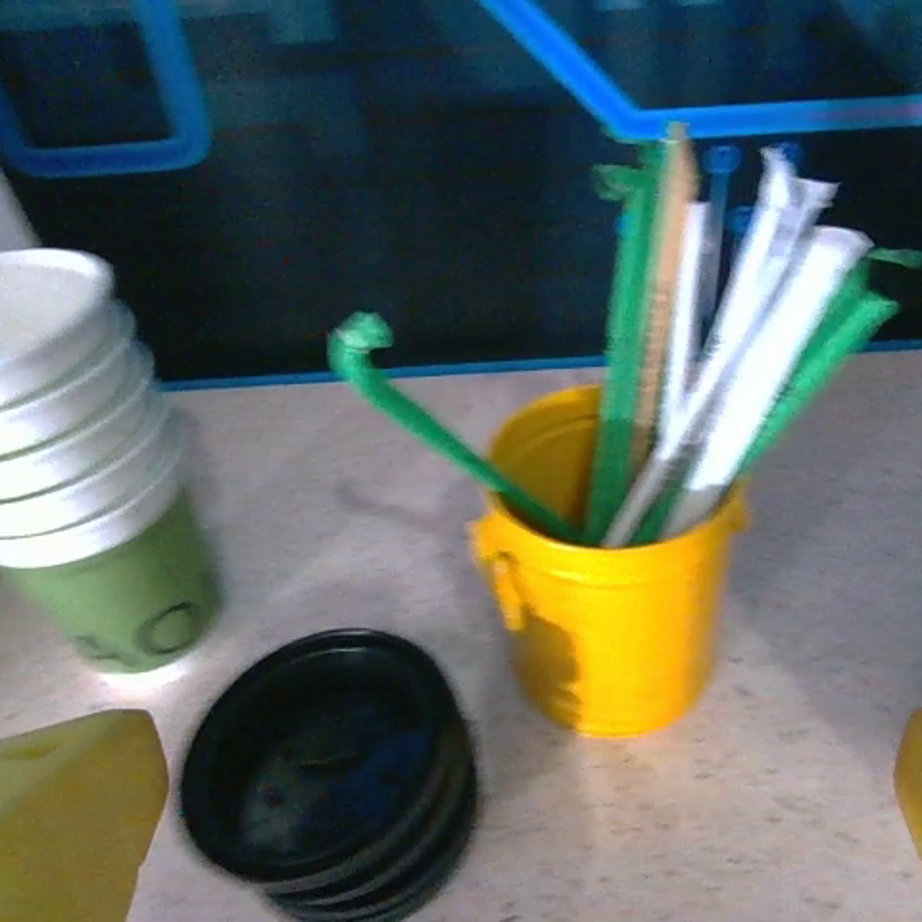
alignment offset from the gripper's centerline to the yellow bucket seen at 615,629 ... right: 32 millimeters / down: 95 millimeters
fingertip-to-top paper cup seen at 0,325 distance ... 285 millimeters
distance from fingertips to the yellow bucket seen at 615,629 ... 175 millimeters
